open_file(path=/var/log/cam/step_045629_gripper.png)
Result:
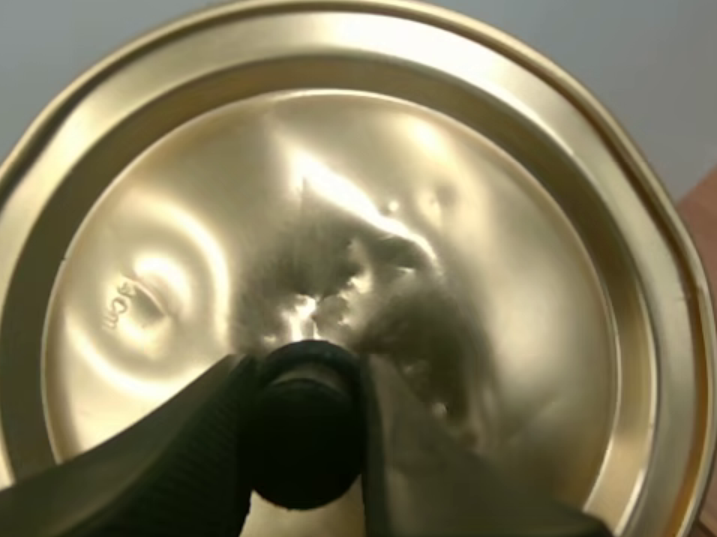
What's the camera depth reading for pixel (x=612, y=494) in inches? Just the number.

5.4

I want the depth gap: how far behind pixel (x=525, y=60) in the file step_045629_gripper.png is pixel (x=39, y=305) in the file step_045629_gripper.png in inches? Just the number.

0.9

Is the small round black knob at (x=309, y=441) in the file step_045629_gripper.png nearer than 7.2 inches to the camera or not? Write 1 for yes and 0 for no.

1

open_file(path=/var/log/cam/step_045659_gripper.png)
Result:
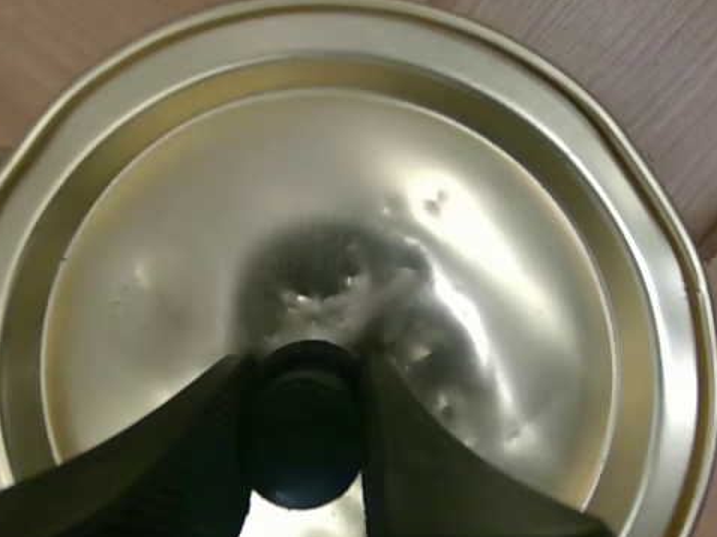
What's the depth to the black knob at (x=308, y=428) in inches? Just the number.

4.5

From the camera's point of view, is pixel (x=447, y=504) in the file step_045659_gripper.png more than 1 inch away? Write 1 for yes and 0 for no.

1

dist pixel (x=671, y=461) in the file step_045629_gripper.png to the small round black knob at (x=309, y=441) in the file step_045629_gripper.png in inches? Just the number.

3.2

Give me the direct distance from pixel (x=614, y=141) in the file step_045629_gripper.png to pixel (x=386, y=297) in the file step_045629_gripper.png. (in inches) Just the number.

2.4

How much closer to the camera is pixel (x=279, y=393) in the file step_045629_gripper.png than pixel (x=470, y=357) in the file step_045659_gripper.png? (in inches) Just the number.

1.0

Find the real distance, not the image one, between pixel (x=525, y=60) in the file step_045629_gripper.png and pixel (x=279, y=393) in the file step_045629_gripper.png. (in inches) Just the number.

3.3

